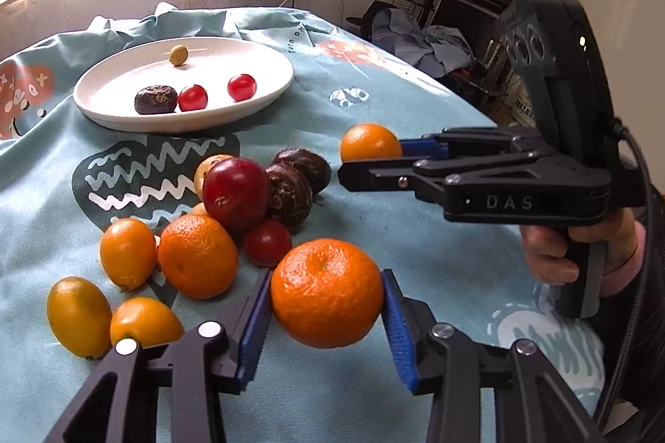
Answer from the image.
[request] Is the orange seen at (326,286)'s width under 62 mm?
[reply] yes
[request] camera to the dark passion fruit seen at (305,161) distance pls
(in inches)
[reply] about 7.5 in
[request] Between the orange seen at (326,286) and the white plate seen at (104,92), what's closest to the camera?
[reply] the orange
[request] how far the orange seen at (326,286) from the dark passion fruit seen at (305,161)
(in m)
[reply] about 0.111 m
